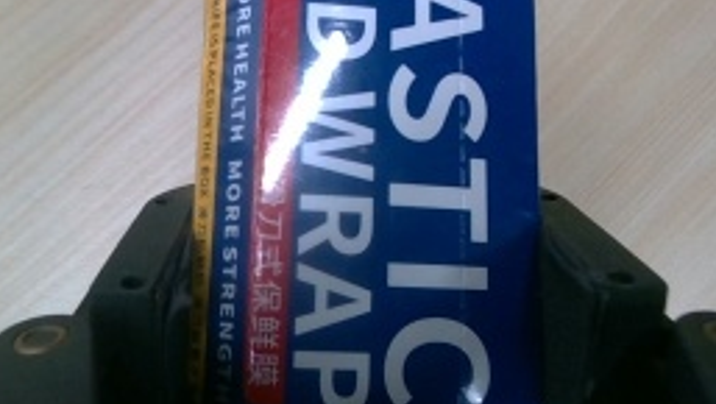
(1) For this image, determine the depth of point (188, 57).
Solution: From the look of it, point (188, 57) is 207 millimeters from the camera.
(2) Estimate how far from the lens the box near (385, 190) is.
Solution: Looking through the camera, the box near (385, 190) is about 85 millimeters away.
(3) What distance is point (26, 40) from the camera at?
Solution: From the look of it, point (26, 40) is 197 millimeters from the camera.
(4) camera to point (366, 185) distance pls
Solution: In this image, the depth of point (366, 185) is roughly 85 millimeters.
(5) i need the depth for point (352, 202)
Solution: From the look of it, point (352, 202) is 84 millimeters from the camera.
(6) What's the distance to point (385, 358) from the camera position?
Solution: In this image, the depth of point (385, 358) is roughly 80 millimeters.
